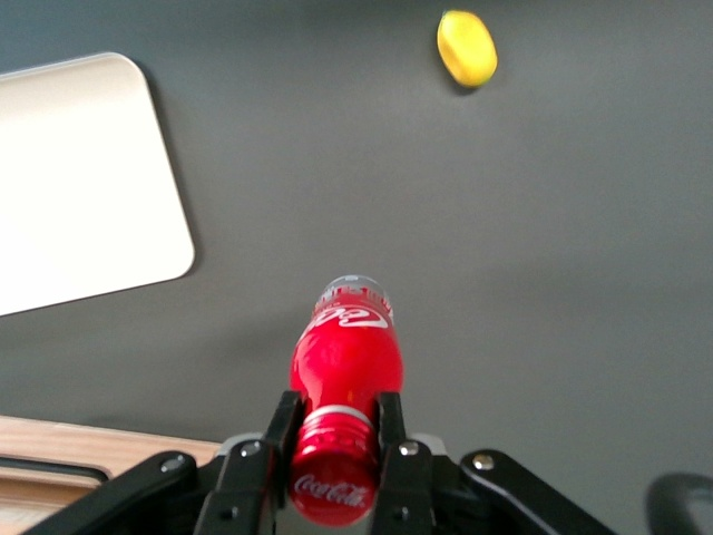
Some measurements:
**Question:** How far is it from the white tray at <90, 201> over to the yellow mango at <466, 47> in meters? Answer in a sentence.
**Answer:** The yellow mango at <466, 47> lies at a distance from the white tray at <90, 201> of about 0.467 m.

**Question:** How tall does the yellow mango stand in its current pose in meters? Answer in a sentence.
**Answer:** The yellow mango rises 0.038 m from the table.

